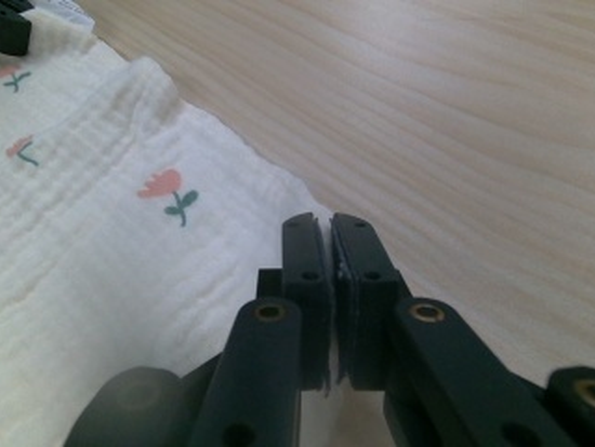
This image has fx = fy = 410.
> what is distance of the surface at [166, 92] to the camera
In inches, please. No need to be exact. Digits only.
7
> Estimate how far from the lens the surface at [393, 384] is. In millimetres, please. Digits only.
73
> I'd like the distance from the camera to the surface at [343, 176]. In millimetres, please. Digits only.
149
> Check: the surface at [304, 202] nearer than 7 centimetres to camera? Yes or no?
no
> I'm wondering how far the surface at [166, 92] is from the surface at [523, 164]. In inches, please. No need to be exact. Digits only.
6
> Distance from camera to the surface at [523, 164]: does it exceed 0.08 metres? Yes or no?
yes
